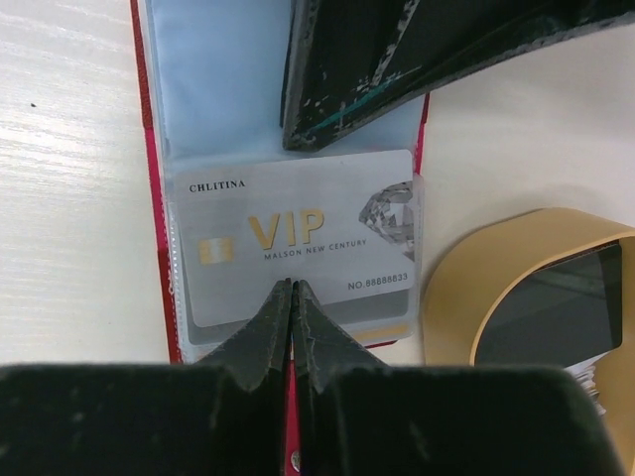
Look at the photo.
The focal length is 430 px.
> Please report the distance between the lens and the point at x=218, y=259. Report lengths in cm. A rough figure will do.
14 centimeters
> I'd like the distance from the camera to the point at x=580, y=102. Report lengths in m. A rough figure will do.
0.19 meters
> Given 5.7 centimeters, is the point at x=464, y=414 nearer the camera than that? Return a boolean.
true
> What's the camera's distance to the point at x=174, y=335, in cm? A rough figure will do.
17 centimeters
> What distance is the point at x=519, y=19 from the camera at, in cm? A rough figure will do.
11 centimeters
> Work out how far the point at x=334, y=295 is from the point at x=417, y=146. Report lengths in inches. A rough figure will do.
3 inches
